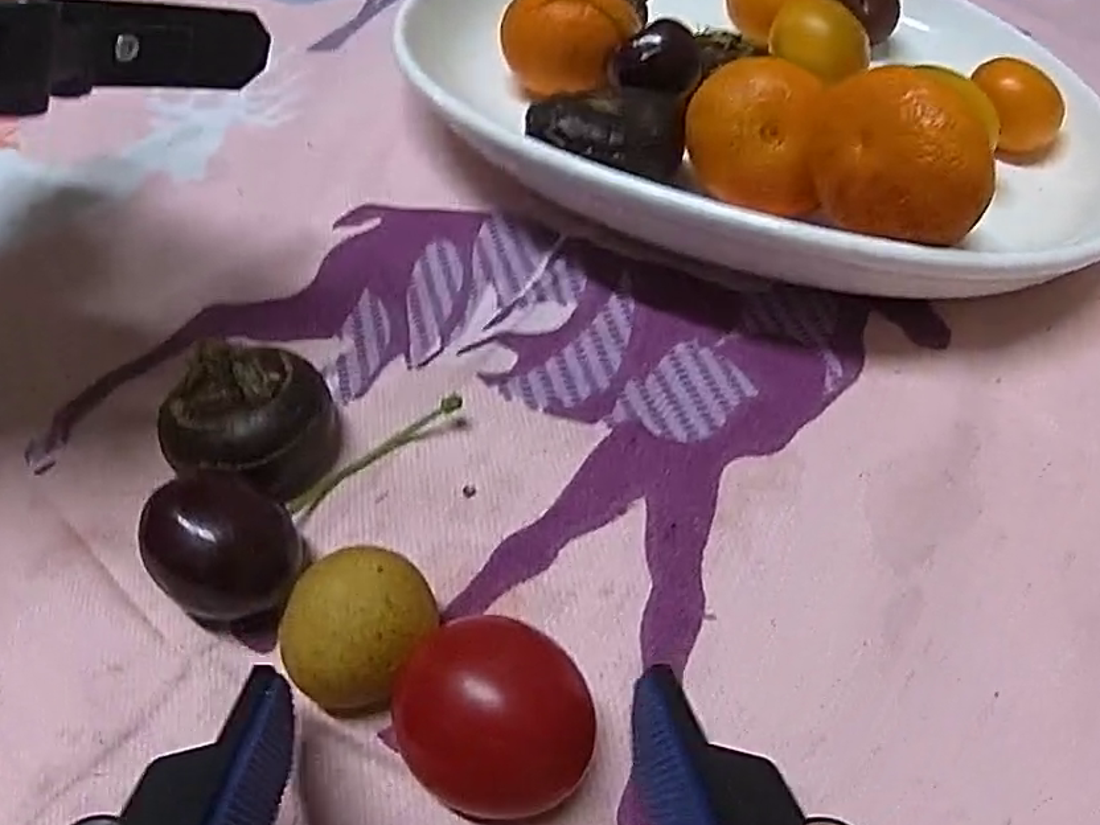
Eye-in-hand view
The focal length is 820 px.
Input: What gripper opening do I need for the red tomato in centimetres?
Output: I'd put it at 3.1 cm.
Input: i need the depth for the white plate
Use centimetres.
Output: Close to 19.4 cm.
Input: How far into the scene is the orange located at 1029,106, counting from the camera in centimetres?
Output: The camera is 20.5 cm from the orange located at 1029,106.
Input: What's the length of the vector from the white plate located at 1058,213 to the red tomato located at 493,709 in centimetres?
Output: Just about 22.9 cm.
